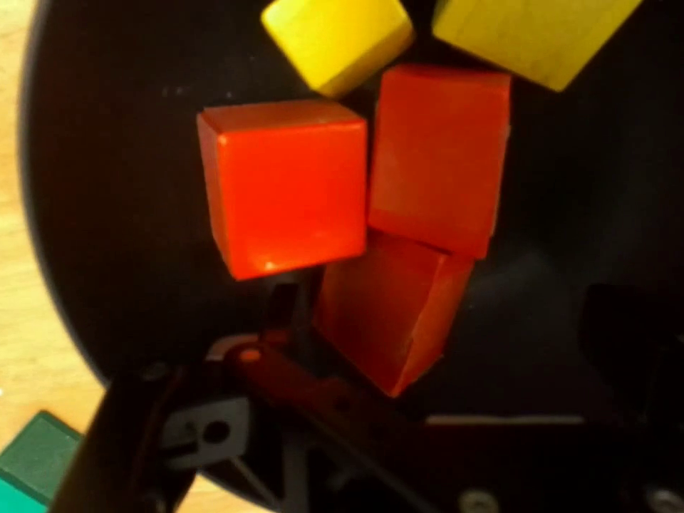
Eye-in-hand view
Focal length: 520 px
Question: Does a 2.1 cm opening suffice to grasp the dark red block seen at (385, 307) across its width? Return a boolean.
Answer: false

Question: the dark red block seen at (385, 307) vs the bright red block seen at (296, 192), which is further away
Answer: the dark red block

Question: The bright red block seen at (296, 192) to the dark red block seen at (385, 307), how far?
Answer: 4.2 cm

